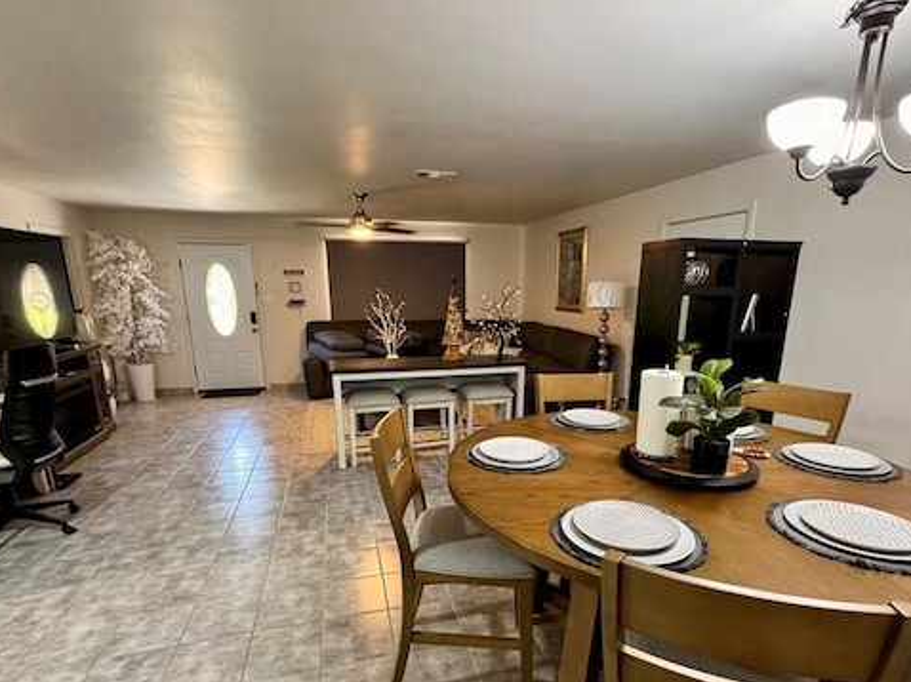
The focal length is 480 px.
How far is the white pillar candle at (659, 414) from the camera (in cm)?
156.7
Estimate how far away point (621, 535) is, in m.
1.101
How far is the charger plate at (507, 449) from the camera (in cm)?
168.8
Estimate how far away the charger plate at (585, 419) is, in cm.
206.4
